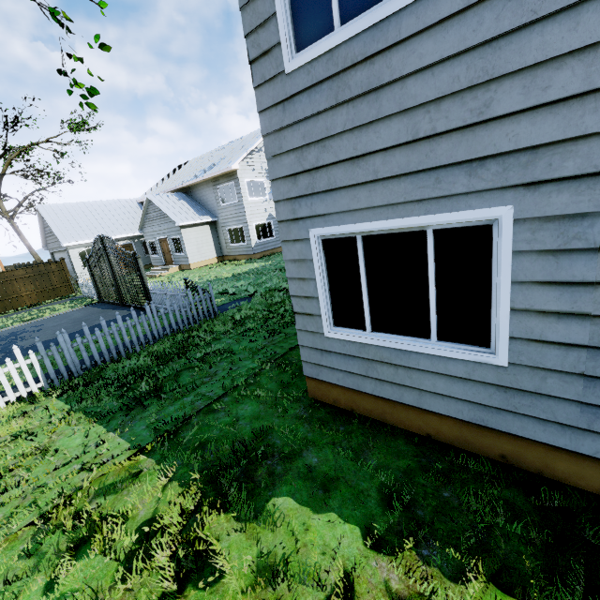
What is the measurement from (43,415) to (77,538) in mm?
3563

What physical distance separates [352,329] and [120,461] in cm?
353

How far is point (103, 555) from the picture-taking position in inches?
111

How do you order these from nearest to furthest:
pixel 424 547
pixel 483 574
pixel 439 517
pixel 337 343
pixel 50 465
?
pixel 483 574 < pixel 424 547 < pixel 439 517 < pixel 337 343 < pixel 50 465

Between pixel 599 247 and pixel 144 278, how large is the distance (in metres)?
13.2

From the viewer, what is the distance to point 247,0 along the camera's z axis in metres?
3.16

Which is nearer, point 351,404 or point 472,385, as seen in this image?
point 472,385

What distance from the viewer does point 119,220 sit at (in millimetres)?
26562

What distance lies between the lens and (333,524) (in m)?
2.76

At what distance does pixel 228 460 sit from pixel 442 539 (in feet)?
7.88

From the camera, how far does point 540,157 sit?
7.00 feet

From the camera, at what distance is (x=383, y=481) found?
3.10m

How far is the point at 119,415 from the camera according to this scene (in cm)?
509

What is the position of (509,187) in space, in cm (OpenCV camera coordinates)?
(161, -86, 230)

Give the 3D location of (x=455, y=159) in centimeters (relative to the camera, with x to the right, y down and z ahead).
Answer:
(127, -114, 245)

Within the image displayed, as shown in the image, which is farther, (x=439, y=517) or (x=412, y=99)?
(x=439, y=517)

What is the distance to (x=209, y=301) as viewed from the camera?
968cm

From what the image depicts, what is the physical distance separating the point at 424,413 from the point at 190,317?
754cm

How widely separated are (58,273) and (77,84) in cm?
2014

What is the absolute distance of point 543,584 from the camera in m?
2.11

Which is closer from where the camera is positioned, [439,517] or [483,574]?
[483,574]

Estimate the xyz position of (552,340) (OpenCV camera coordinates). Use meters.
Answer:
(2.04, 0.33, 2.42)

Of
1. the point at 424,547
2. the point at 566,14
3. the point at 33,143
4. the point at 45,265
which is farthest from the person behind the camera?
the point at 33,143
